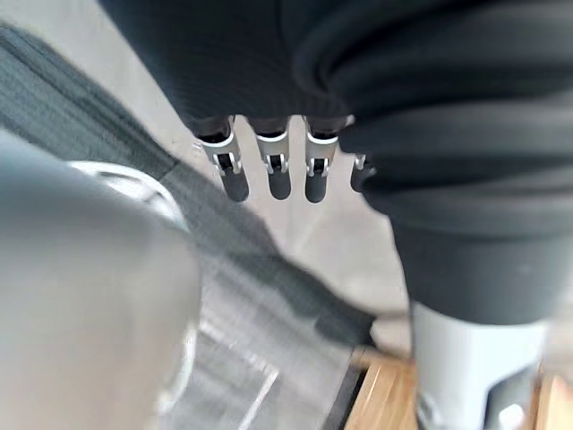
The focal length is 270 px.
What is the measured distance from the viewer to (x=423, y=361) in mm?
74

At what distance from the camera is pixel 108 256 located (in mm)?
163

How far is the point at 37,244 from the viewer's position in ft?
0.427

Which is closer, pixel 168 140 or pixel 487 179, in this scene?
pixel 487 179

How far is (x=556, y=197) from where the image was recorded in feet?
0.160

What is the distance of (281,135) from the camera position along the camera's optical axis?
5.60 inches

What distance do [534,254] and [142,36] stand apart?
0.097 meters

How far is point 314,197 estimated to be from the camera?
0.186 m

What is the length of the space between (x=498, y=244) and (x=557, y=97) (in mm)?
27

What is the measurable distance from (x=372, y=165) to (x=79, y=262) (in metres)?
0.159

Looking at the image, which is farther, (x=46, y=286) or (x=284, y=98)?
(x=46, y=286)

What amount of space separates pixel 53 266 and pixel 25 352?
0.127 ft

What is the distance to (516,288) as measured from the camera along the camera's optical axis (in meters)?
0.056

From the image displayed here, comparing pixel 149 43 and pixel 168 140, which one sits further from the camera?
pixel 168 140

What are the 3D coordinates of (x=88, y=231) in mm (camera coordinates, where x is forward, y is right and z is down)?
(154, -116, 5)

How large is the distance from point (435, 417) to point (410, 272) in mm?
41

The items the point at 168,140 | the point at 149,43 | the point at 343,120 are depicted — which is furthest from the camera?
the point at 168,140

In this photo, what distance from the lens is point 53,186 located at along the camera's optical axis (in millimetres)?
147

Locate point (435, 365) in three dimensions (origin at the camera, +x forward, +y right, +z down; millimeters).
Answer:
(71, 37, 37)

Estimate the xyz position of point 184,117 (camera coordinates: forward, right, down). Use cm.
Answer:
(9.1, -3.7, -3.5)

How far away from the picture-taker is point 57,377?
0.431 feet

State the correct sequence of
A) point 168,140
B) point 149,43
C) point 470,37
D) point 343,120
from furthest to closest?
point 168,140
point 343,120
point 149,43
point 470,37

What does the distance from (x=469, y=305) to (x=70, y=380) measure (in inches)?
7.15
